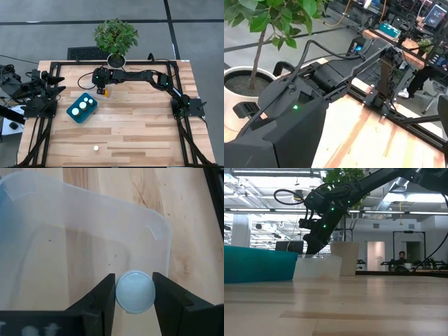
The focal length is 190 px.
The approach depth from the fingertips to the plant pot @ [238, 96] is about 11.0 in.
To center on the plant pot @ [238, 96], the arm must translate left.
